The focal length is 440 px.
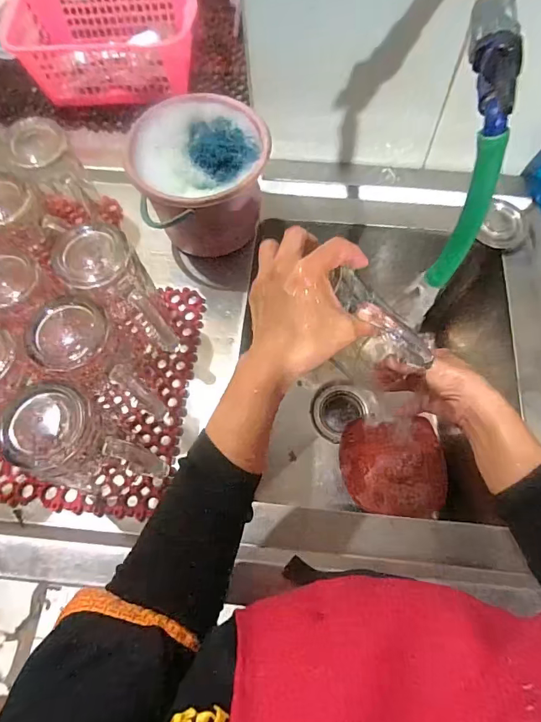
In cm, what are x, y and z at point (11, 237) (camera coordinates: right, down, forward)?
(-30.3, -14.4, 51.7)

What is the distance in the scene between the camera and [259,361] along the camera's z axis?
0.335 meters

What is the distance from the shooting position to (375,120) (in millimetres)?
643

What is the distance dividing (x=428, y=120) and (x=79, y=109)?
57.2cm

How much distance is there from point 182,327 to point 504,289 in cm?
45.0

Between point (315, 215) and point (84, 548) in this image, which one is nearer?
point (84, 548)

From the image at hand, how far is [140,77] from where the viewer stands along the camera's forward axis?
0.707 meters

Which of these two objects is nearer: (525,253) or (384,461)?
(525,253)

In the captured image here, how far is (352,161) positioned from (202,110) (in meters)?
0.241

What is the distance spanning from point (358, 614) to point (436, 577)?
0.894ft

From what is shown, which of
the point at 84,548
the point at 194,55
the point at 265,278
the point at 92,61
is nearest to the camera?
the point at 265,278

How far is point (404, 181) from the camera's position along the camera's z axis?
0.680 metres

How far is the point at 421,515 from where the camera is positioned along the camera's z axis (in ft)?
2.361

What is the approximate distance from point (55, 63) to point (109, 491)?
66.0 cm

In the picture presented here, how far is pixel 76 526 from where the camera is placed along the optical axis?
48.5 cm

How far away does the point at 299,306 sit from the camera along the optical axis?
327mm

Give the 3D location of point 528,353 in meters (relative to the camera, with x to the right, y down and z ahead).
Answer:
(0.330, -0.010, 0.562)

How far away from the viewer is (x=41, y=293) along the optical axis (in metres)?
0.456

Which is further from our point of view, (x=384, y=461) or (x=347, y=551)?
(x=384, y=461)

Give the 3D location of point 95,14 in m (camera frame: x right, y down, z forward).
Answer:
(-0.303, -0.601, 0.764)

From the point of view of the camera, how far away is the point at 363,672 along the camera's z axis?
203 millimetres

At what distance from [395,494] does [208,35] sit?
34.55 inches

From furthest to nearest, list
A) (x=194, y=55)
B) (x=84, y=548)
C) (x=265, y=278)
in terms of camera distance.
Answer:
(x=194, y=55) → (x=84, y=548) → (x=265, y=278)
